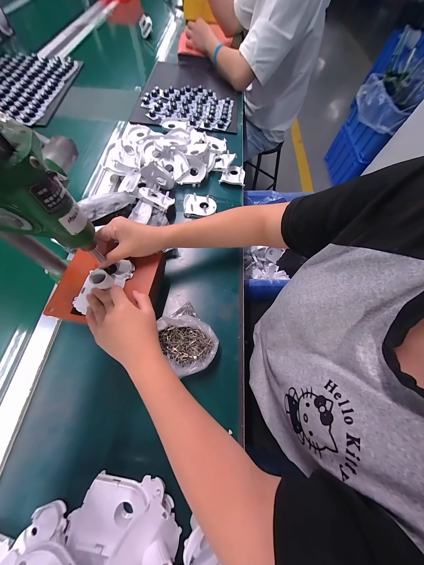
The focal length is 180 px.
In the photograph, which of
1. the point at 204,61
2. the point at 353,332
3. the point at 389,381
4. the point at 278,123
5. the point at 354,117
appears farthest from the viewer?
the point at 354,117

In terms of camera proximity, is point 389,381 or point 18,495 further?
point 18,495

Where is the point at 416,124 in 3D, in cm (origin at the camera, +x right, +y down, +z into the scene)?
(102.4, -79.0, 92.2)

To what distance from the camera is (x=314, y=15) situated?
569 mm

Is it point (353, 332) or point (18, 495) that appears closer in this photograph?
point (353, 332)

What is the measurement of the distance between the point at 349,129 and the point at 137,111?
135.0 centimetres

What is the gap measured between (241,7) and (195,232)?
3.790ft

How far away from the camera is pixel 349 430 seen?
177 millimetres

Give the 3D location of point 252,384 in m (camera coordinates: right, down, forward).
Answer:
(0.088, 0.218, 0.396)

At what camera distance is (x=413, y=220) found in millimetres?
175

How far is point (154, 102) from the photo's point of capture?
643 mm

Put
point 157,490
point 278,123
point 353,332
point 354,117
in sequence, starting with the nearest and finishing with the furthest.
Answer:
point 353,332
point 157,490
point 278,123
point 354,117

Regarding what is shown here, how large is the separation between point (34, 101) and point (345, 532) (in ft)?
3.69

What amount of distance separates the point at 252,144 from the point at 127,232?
3.255 ft

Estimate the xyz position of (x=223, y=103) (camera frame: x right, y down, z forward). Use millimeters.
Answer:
(41, -639, 657)

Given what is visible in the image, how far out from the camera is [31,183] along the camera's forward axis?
0.508 feet

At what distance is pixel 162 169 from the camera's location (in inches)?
17.23

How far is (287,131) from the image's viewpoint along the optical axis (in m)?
0.93

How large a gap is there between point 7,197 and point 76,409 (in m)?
0.32

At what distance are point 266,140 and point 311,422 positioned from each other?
117.1 cm

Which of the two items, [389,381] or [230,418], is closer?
[389,381]

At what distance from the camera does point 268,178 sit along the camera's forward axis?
4.728 ft

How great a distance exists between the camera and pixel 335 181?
1.40 meters
